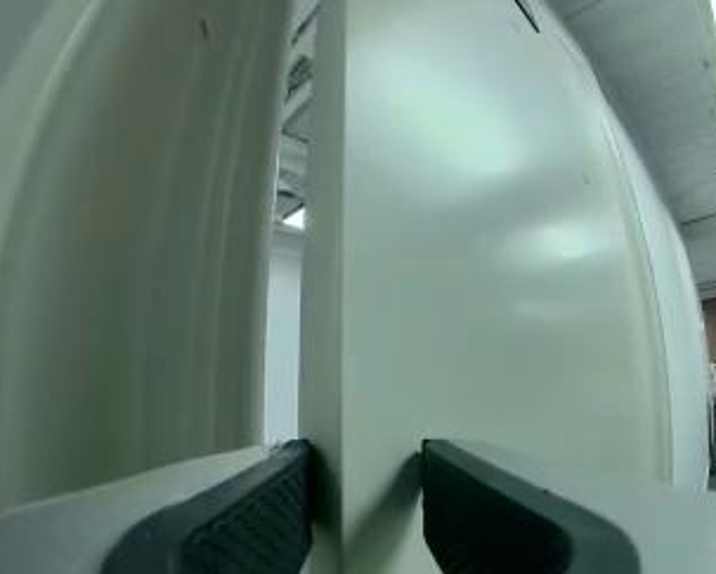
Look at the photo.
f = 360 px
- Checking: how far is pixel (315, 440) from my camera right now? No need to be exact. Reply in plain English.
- Seen from the camera, pixel (315, 440) lies at a depth of 11 centimeters.
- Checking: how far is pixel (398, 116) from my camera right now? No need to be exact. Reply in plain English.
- Seen from the camera, pixel (398, 116) lies at a depth of 13 centimeters.
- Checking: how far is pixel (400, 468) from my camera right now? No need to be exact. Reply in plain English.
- Seen from the camera, pixel (400, 468) lies at a depth of 11 centimeters.
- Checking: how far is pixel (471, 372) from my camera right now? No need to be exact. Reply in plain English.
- Seen from the camera, pixel (471, 372) lies at a depth of 14 centimeters.
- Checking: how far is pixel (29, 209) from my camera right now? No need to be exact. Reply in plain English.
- Seen from the camera, pixel (29, 209) lies at a depth of 10 centimeters.
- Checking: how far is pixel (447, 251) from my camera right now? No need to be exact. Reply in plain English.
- Seen from the camera, pixel (447, 251) lies at a depth of 14 centimeters.
